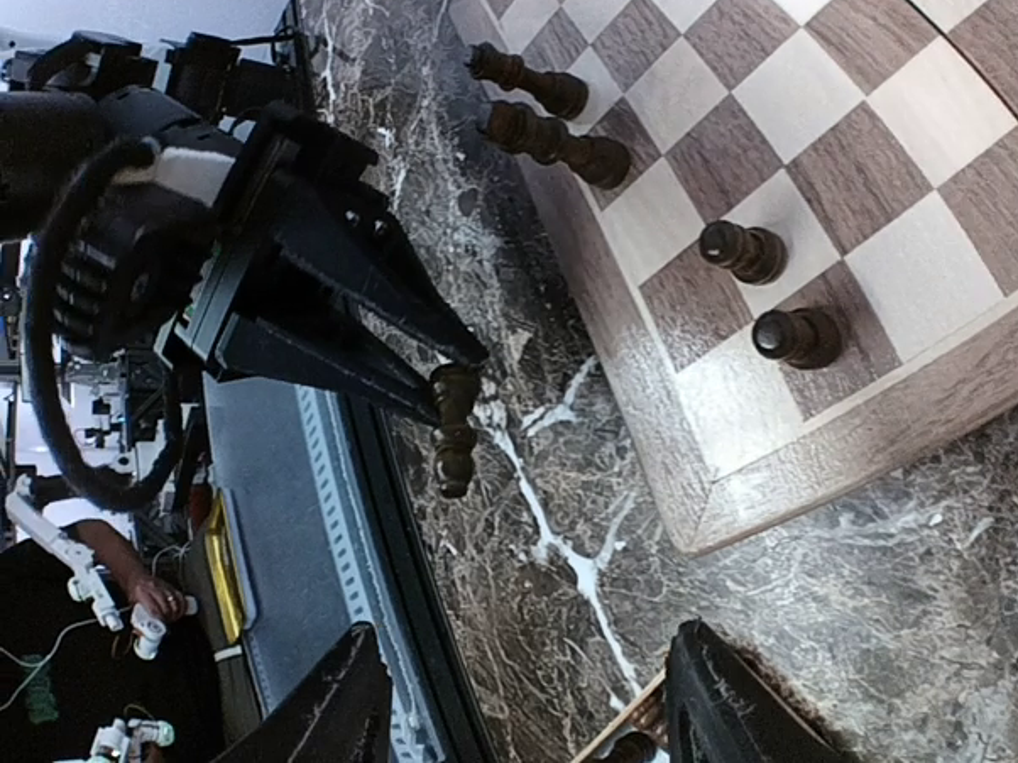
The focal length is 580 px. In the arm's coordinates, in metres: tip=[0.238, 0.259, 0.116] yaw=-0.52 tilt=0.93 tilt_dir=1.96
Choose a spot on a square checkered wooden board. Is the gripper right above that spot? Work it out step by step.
Square checkered wooden board: pixel (873, 107)
Where the gripper would land: (773, 538)
Error right in the picture ≈ 0.047 m
Error up in the picture ≈ 0.117 m
Picture right, in the arm's axes = (cos(yaw), sin(yaw)) = (cos(-0.52), sin(-0.52)) = (0.868, -0.497)
Picture up, in the arm's axes = (-sin(yaw), cos(yaw)) = (0.497, 0.868)
Move = error right · picture right + error up · picture up = 0.047 · (0.868, -0.497) + 0.117 · (0.497, 0.868) = (0.099, 0.078) m
Target = tip + move = (0.238, 0.259) + (0.099, 0.078) = (0.337, 0.337) m
Length of the move = √(0.099² + 0.078²) = 0.126 m
Lined up (within 0.02 m)? 0.126 ≥ 0.02, so no
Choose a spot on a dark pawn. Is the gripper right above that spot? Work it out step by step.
Dark pawn: pixel (802, 339)
Where the gripper would land: (773, 538)
Error right in the picture ≈ 0.026 m
Error up in the picture ≈ 0.057 m
Picture right, in the arm's axes = (cos(yaw), sin(yaw)) = (cos(-0.52), sin(-0.52)) = (0.868, -0.497)
Picture up, in the arm's axes = (-sin(yaw), cos(yaw)) = (0.497, 0.868)
Move = error right · picture right + error up · picture up = 0.026 · (0.868, -0.497) + 0.057 · (0.497, 0.868) = (0.051, 0.037) m
Target = tip + move = (0.238, 0.259) + (0.051, 0.037) = (0.289, 0.296) m
Length of the move = √(0.051² + 0.037²) = 0.063 m
Lined up (within 0.02 m)? 0.063 ≥ 0.02, so no
